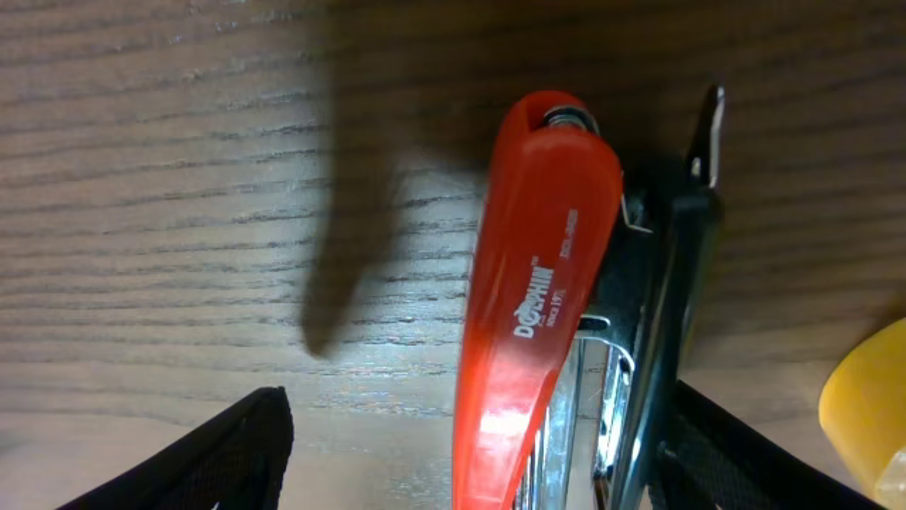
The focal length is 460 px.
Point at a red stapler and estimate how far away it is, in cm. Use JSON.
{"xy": [535, 285], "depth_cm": 6.2}
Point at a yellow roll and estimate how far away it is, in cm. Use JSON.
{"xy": [871, 411], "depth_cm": 8.3}
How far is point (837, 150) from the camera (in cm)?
7.0
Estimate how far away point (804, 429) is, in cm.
10.1
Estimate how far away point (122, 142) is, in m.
0.084
